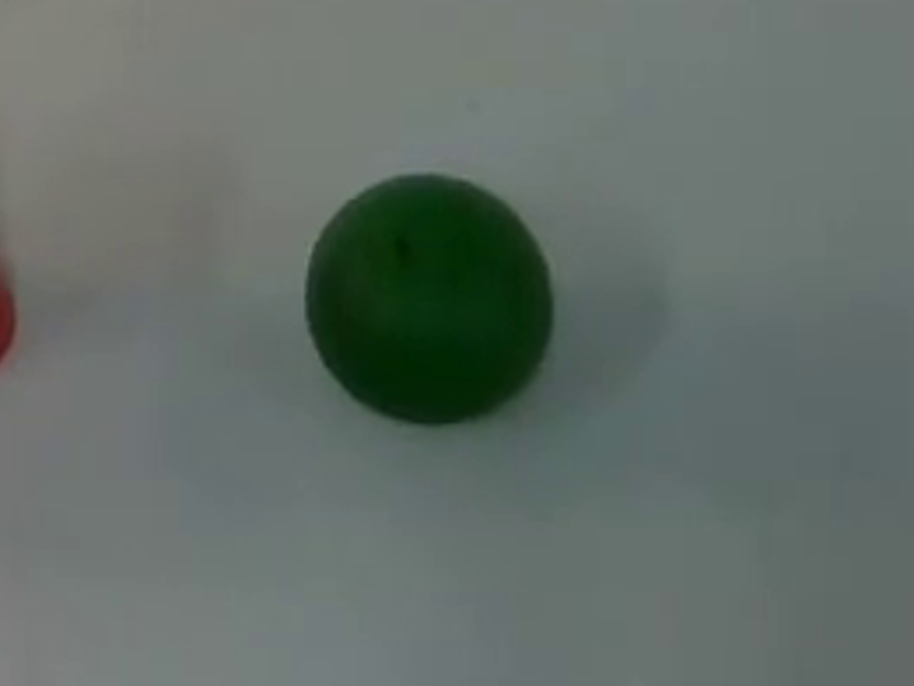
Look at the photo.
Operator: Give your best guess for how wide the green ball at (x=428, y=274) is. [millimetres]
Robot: For the green ball at (x=428, y=274), the width is 43 millimetres.
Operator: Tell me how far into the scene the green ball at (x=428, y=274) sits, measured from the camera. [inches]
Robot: Relative to the camera, the green ball at (x=428, y=274) sits at a depth of 14.3 inches.
